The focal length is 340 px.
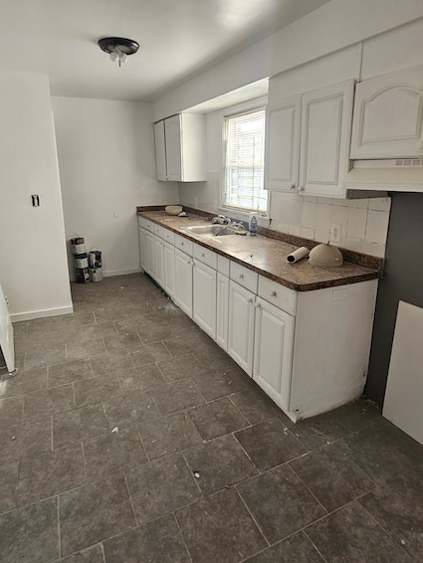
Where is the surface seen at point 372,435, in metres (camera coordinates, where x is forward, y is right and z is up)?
(2.13, 0.97, -0.91)

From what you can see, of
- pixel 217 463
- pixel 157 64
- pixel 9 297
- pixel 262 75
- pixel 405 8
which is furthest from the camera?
pixel 9 297

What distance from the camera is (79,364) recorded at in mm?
2829

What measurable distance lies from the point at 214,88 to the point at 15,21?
158 centimetres

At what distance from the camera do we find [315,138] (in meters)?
2.02

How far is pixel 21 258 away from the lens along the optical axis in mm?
3492

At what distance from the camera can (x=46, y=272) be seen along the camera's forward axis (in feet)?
11.9

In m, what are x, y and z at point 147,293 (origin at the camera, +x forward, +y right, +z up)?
(4.30, -0.80, -0.13)

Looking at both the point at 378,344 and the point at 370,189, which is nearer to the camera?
the point at 370,189

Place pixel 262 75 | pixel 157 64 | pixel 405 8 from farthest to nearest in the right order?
pixel 157 64, pixel 262 75, pixel 405 8

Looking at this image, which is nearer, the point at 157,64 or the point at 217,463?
the point at 217,463

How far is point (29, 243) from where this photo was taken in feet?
11.4

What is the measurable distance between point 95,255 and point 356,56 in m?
3.89

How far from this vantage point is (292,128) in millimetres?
2179

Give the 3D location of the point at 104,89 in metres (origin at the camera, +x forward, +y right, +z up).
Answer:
(3.71, -1.23, 2.22)

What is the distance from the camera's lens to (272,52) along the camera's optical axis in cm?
222

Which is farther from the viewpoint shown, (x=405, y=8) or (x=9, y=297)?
(x=9, y=297)

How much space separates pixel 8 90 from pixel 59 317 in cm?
228

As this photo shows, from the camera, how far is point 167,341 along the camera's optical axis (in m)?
3.17

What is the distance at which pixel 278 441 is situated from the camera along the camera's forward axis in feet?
6.81

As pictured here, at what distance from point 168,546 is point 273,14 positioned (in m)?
2.79

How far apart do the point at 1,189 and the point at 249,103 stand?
8.36 feet

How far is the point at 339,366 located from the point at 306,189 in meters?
1.17
